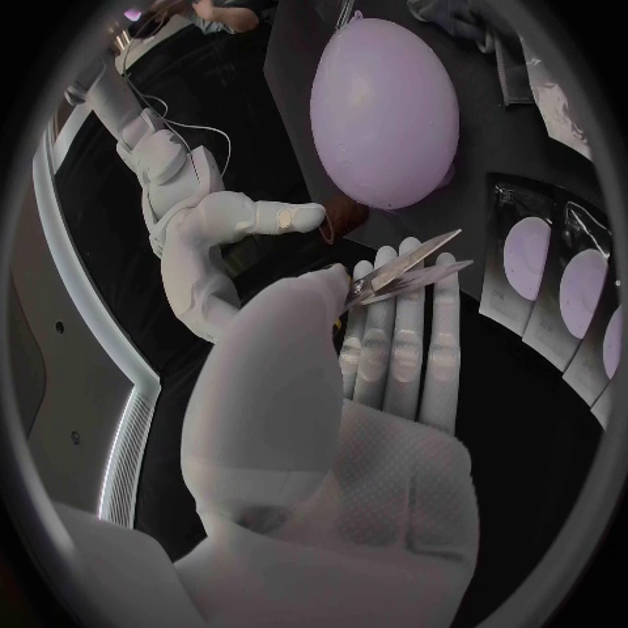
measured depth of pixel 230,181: 94 cm.
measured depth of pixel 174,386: 112 cm.
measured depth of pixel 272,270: 129 cm.
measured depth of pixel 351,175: 15 cm.
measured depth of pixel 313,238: 125 cm.
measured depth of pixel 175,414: 92 cm.
